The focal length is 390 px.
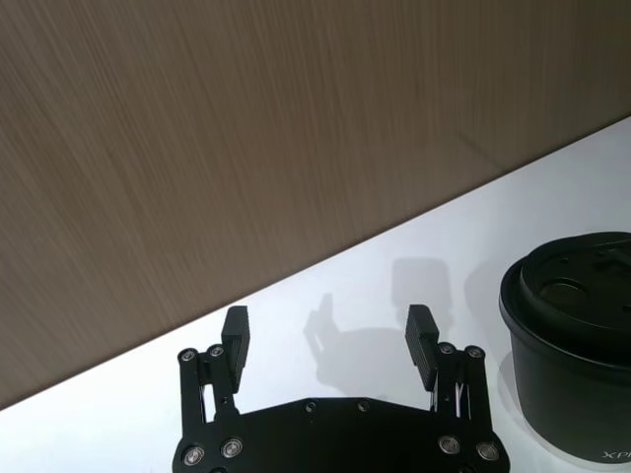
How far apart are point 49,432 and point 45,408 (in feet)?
0.10

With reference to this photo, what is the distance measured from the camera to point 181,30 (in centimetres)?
29.6

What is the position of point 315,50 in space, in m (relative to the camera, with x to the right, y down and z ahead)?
(0.001, -0.170, 0.350)

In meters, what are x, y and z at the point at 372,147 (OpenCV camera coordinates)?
(0.062, -0.098, 0.417)

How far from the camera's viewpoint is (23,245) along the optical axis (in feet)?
0.99

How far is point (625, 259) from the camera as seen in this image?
18.2cm

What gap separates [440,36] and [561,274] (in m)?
0.32

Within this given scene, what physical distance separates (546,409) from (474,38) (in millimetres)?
386

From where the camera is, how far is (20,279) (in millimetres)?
311

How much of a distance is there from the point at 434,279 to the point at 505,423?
15.1cm

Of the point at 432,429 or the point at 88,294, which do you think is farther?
the point at 88,294

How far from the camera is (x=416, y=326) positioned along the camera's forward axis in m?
0.17

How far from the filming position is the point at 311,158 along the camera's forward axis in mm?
389

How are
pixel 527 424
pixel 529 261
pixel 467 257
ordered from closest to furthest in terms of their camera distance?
pixel 529 261
pixel 527 424
pixel 467 257

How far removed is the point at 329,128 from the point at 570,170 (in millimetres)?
331

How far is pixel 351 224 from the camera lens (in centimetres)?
44.4

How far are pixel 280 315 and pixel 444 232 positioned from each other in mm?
205

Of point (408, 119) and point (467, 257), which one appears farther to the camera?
point (408, 119)

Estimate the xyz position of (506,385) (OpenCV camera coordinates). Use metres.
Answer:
(0.129, 0.099, 0.258)

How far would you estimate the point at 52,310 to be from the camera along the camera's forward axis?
1.087 ft

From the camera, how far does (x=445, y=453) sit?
118mm

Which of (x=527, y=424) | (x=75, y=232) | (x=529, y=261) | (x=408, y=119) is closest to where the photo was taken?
(x=529, y=261)
